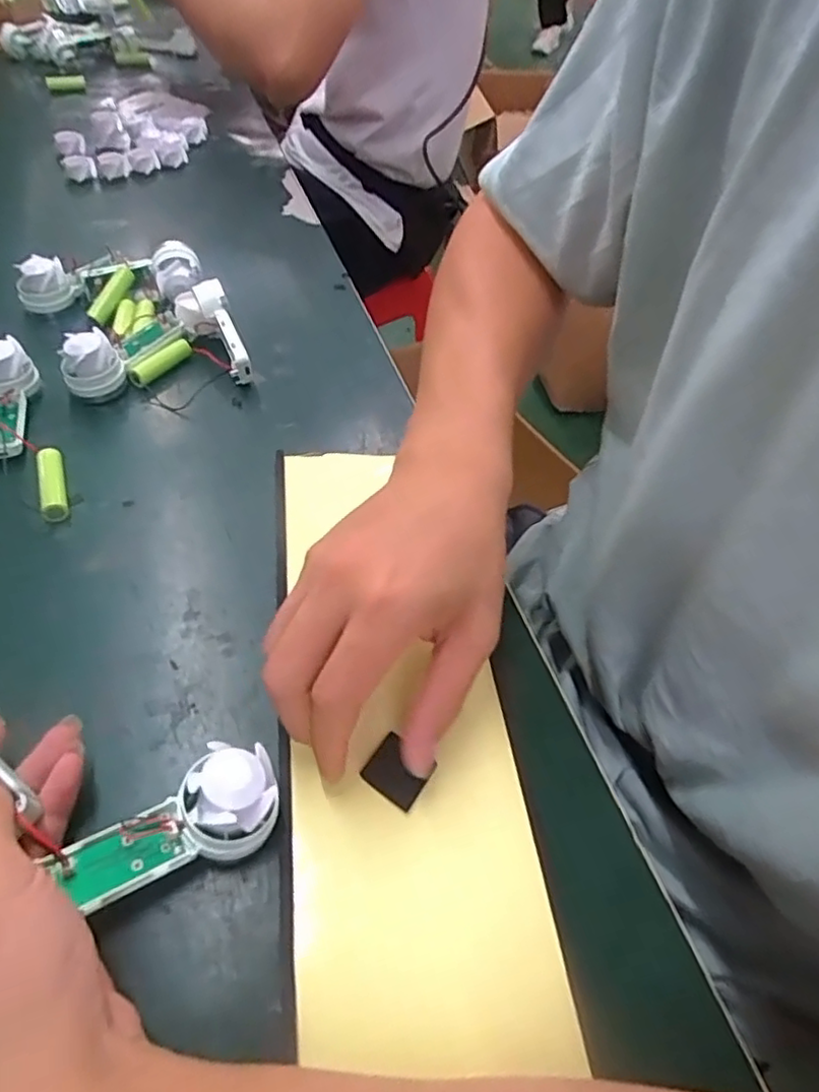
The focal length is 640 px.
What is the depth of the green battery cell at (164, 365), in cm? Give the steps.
Edges: (130, 380), (191, 346)
Real size ≈ 5.1 cm
Apparent size = √((191 - 130)² + (380 - 346)²) = 70 px
Distance from the camera = focal length · real size / apparent size = 640 · 5.1 / 70 = 46.6 cm
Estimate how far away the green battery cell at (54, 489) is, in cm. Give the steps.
Edges: (48, 447), (56, 522)
Real size ≈ 4.5 cm
Apparent size = √((56 - 48)² + (522 - 447)²) = 75 px
Distance from the camera = focal length · real size / apparent size = 640 · 4.5 / 75 = 38.4 cm
